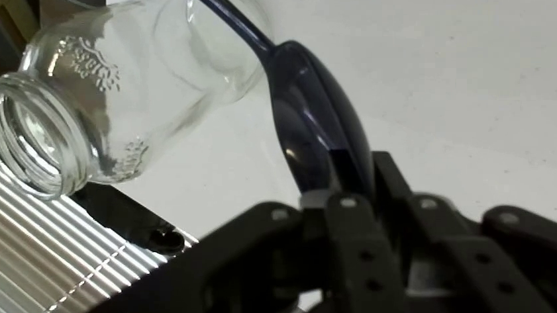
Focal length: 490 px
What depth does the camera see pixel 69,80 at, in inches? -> Looking through the camera, pixel 69,80 is about 8.4 inches away.
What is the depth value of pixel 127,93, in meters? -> Looking through the camera, pixel 127,93 is about 0.226 meters away.
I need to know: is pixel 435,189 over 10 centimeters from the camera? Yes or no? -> yes
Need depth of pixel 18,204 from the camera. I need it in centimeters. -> The depth of pixel 18,204 is 98.3 centimeters.
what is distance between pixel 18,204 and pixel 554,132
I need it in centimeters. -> In the real scene, pixel 18,204 and pixel 554,132 are separated by 98.5 centimeters, point to point.
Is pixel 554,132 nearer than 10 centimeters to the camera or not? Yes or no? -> no
